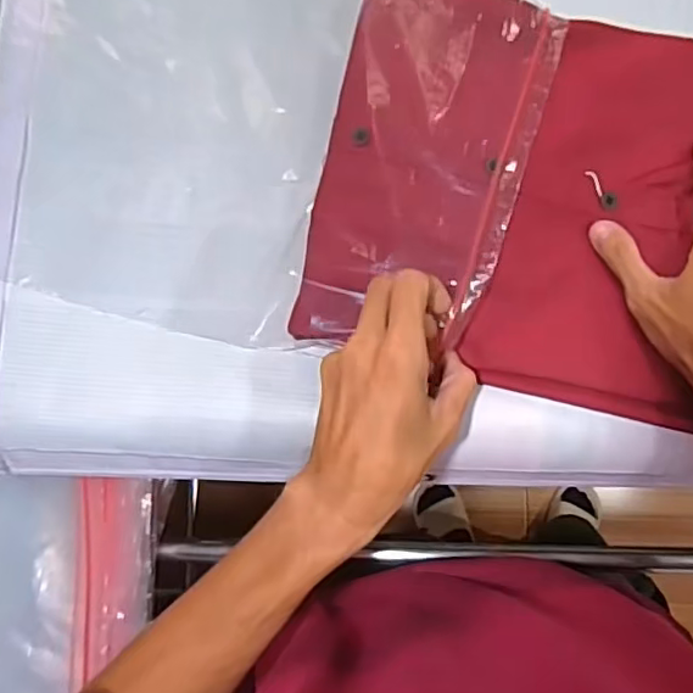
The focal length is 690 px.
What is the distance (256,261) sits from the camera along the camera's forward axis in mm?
494

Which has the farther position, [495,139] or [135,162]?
[135,162]

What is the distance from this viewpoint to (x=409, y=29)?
18.49 inches

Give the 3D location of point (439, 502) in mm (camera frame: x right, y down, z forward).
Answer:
(191, 320, 1380)

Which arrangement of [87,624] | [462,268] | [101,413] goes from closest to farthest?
[462,268] < [101,413] < [87,624]

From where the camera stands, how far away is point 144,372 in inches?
19.39

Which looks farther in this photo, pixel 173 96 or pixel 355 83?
pixel 173 96

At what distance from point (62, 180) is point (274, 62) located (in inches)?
6.76

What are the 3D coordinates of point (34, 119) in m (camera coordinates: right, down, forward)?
(-0.218, -0.159, 0.532)

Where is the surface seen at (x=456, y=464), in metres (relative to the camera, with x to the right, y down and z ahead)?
(0.076, 0.082, 0.464)

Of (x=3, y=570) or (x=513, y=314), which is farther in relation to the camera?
(x=3, y=570)

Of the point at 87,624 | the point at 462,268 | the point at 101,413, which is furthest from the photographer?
the point at 87,624

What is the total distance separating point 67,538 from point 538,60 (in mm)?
500

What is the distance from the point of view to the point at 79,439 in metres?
0.50

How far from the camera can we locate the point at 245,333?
1.568 feet

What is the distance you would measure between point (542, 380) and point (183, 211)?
279mm

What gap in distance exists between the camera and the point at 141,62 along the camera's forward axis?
53.4cm

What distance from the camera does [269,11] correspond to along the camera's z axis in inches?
20.50

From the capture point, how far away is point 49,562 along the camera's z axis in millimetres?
572

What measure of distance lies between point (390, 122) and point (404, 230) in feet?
0.23

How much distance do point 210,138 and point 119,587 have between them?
0.35 metres

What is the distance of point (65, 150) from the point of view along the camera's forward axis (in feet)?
1.73

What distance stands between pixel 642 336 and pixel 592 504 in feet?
3.33
